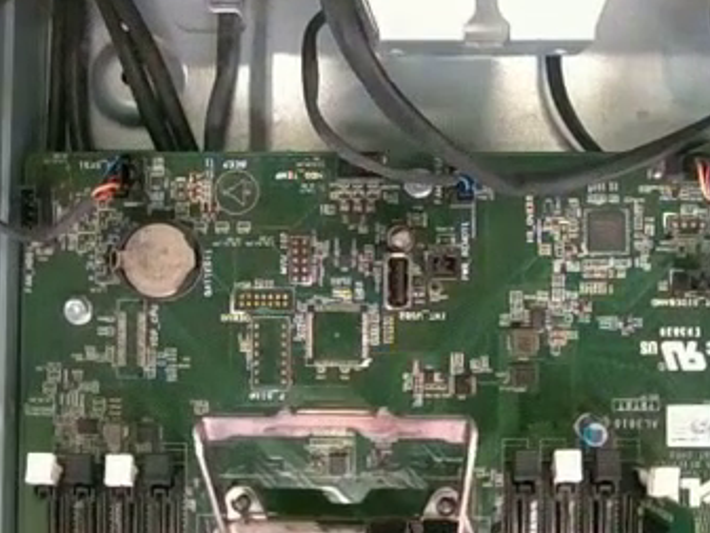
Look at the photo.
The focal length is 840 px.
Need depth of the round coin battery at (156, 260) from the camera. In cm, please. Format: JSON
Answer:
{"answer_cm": 22.6}
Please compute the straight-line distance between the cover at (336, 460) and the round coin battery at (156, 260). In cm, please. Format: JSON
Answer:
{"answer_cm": 7.3}
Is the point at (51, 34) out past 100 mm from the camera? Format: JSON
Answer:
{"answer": true}
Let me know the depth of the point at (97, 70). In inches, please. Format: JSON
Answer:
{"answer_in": 9.7}
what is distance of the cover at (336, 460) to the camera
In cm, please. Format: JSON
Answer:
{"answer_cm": 23.0}
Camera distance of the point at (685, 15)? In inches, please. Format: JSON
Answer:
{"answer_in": 9.6}
